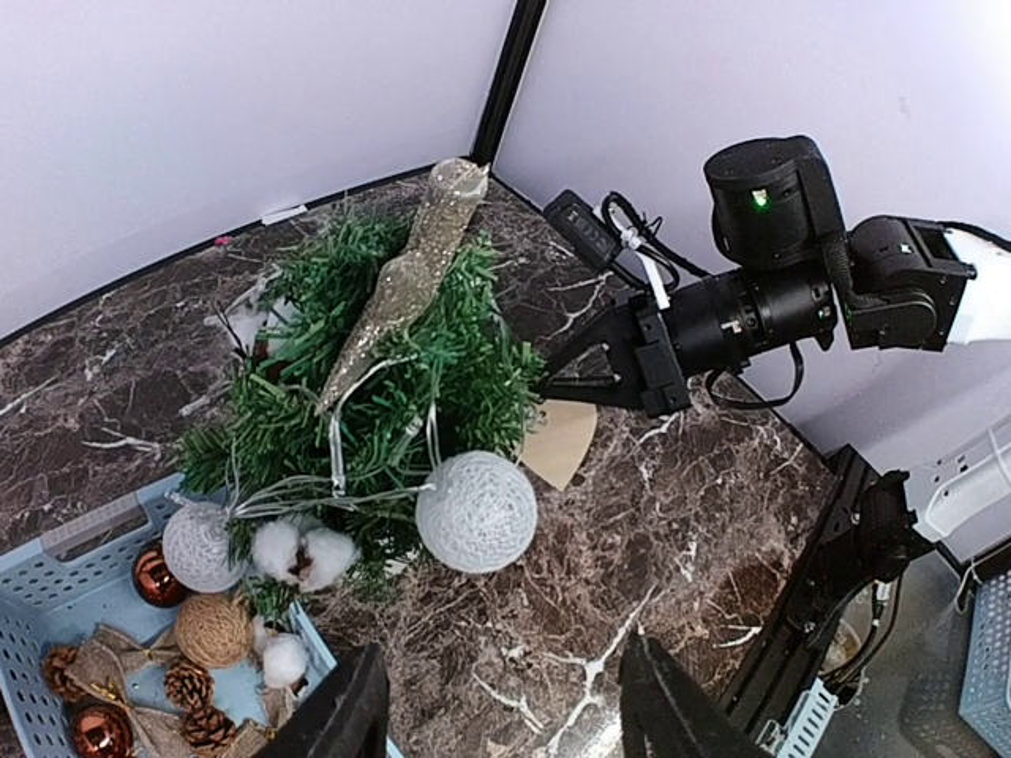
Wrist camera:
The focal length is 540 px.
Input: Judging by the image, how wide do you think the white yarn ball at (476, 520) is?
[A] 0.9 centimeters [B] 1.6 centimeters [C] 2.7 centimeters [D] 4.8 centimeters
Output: D
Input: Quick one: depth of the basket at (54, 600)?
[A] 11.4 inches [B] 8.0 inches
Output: A
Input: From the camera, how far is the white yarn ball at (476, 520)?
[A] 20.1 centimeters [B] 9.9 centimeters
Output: A
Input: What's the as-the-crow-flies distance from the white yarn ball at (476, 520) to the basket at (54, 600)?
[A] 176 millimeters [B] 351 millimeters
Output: B
